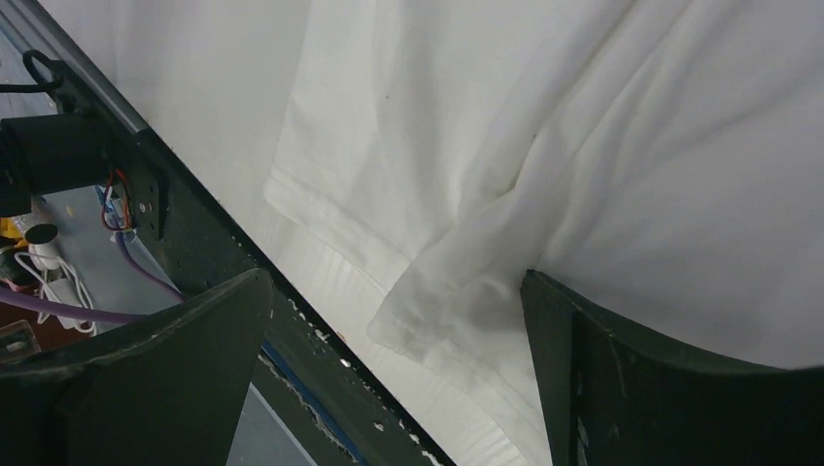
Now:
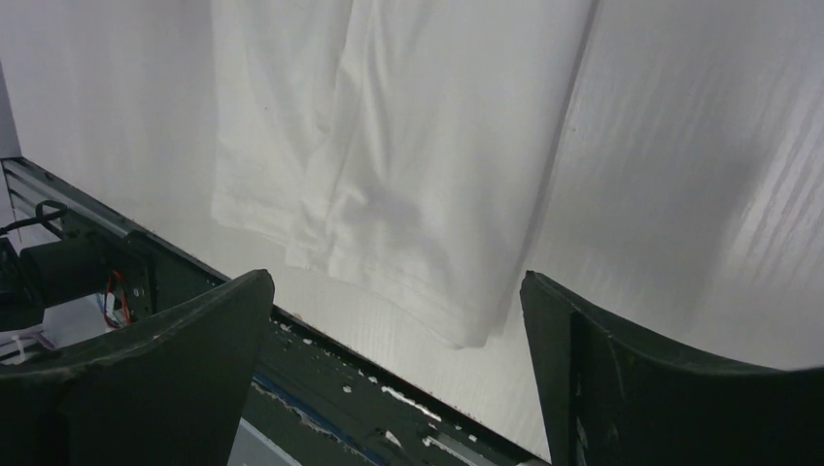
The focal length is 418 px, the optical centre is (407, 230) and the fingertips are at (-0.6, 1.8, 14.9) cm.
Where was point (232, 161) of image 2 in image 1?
[309, 135]
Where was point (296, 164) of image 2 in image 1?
[413, 191]
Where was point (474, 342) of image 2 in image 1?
out of view
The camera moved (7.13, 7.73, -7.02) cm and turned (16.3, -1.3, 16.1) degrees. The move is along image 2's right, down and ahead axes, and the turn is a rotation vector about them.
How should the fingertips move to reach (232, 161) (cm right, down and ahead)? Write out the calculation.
Same point in image 1: (309, 135)
Lens distortion: small
Without the rotation = (309, 135) rotated by (-16.3, 1.3, -16.1) degrees = (315, 283)
Shift in y = 283 − 161 = 122 px
Pixels from centre = 283 − 230 = 53 px
Depth = (focal length × move down − pixels from centre × move ahead) / shift = (418 × 7.73 − 53 × (-7.02)) / 122 = (3231.14 − (-372.06)) / 122 = 3603.2 / 122 = 29.5 cm
Right of the camera = (x − centre x) × depth / focal length = (232 − 407) × 29.5 / 418 = -12.4 cm
Down from the camera = (y − centre y) × depth / focal length = (161 − 230) × 29.5 / 418 = -4.9 cm
From the fingertips = (right, down, depth) − fingertips = (-12.4, -4.9, 29.5) − (-0.6, 1.8, 14.9) = (-11.8, -6.7, 14.6) cm
Is that point where the fingertips would close? no
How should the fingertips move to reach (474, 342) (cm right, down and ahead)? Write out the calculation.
Same point in image 1: out of view, so can't triangulate
Estimated depth ≈ 20.4 cm
Right of the camera = (x − centre x) × depth / focal length = (474 − 407) × 20.4 / 418 = 3.3 cm
Down from the camera = (y − centre y) × depth / focal length = (342 − 230) × 20.4 / 418 = 5.5 cm
From the fingertips = (right, down, depth) − fingertips = (3.3, 5.5, 20.4) − (-0.6, 1.8, 14.9) = (3.9, 3.7, 5.5) cm
Is that point where the fingertips would close? no
